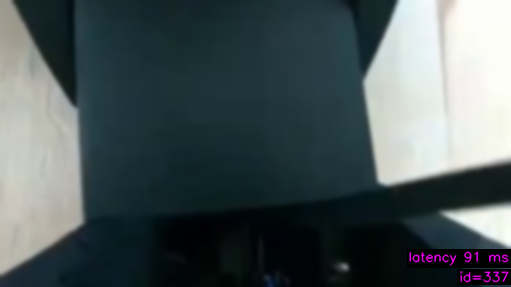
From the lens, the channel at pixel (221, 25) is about 8.4cm away.
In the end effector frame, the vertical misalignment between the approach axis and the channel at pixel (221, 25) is 3.9cm up.
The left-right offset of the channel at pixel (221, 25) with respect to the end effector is 0.6cm to the left.
